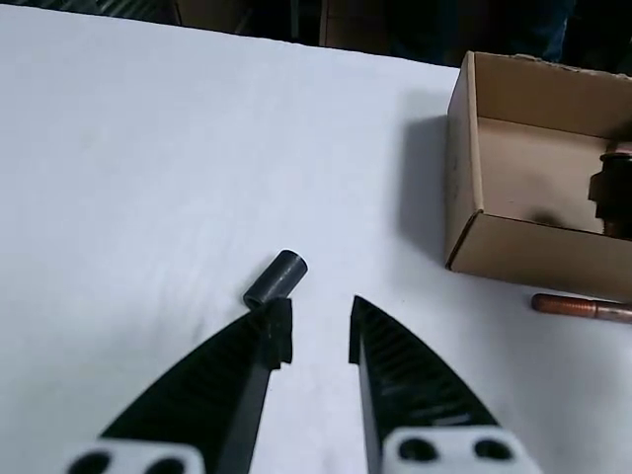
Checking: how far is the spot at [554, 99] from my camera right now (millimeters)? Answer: ~325 millimeters.
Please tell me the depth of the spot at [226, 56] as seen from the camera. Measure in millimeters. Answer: ~376 millimeters.
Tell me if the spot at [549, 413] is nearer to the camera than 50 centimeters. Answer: Yes.
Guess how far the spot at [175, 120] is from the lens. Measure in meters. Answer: ~0.320 meters.
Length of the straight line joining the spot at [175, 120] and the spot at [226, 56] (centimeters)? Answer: ~9.2 centimeters.
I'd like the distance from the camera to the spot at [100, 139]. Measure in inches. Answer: ~11.9 inches.
